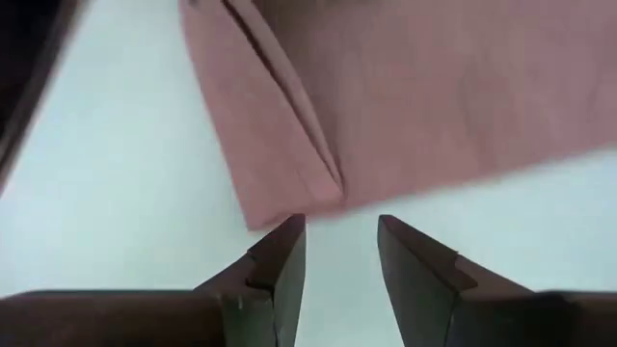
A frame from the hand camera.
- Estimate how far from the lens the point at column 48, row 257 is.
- 0.229m.
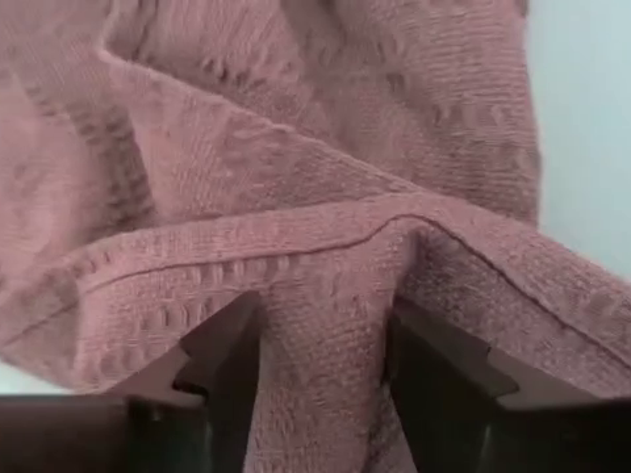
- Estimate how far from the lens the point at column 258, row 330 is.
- 0.092m.
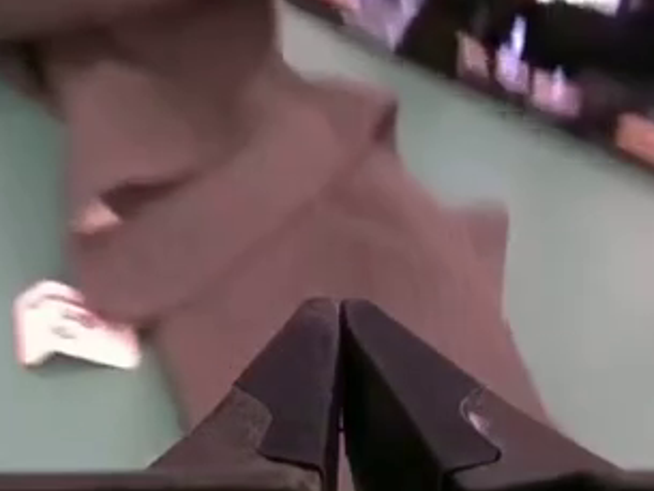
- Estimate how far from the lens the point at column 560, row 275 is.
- 0.463m.
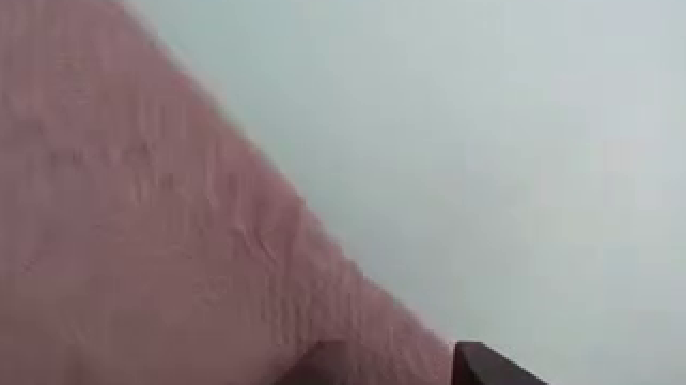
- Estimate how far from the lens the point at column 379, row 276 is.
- 0.126m.
